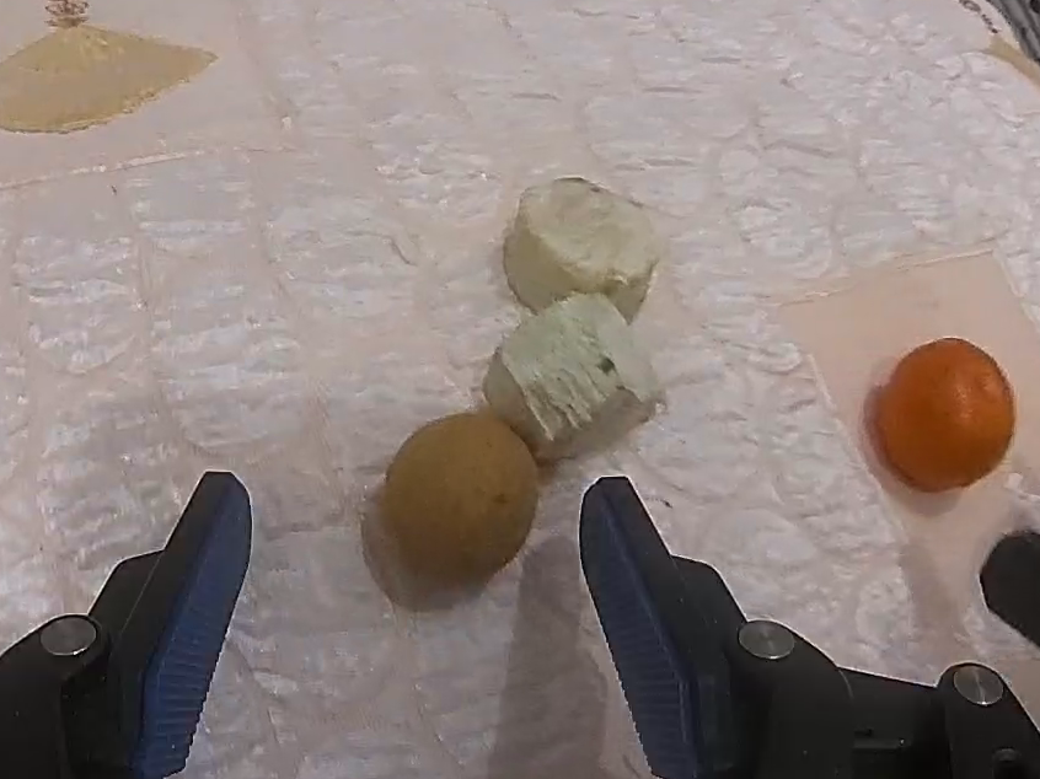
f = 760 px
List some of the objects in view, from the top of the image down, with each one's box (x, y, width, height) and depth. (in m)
1. wrapped white radish: [483, 295, 178, 166]; 0.124 m
2. brown round fruit: [872, 338, 143, 155]; 0.133 m
3. brown round fruit: [381, 413, 157, 169]; 0.115 m

